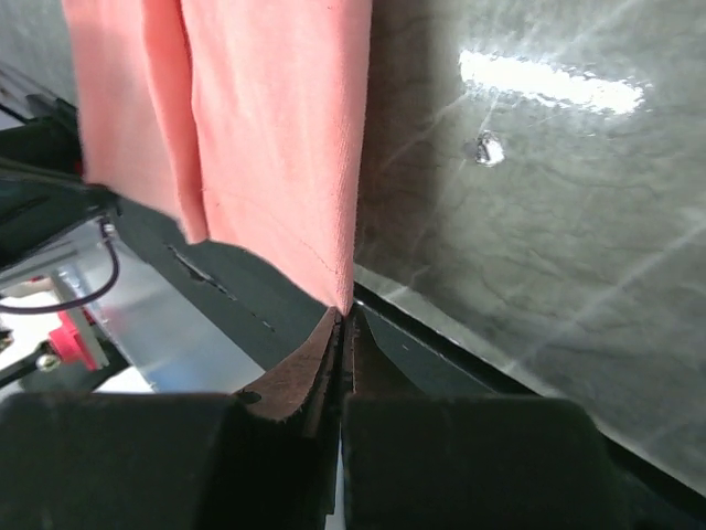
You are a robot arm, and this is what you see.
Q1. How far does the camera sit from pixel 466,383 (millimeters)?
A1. Looks like 160 millimeters.

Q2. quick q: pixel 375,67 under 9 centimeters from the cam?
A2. No.

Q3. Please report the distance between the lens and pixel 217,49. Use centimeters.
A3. Close to 16.4 centimeters.

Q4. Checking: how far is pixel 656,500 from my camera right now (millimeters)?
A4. Maybe 124 millimeters.

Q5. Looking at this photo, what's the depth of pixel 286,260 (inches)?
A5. It's roughly 7.0 inches from the lens.

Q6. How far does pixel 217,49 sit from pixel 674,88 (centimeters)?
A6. My estimate is 14.9 centimeters.

